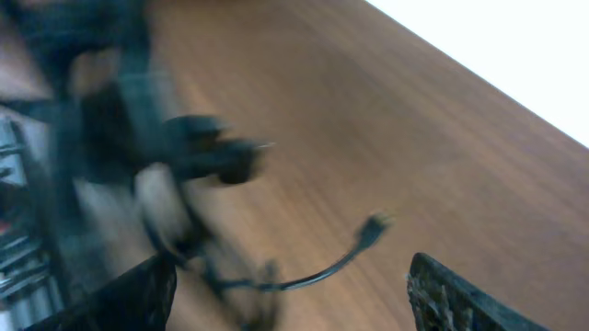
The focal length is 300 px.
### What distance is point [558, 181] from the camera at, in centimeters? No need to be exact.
Approx. 44 cm

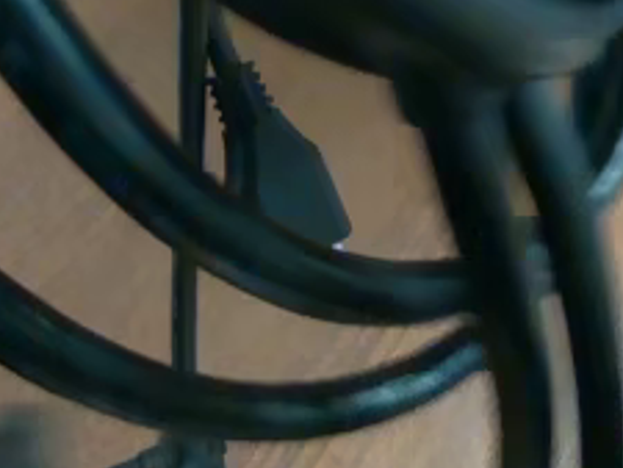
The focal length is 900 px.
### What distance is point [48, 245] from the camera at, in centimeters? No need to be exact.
Approx. 51 cm

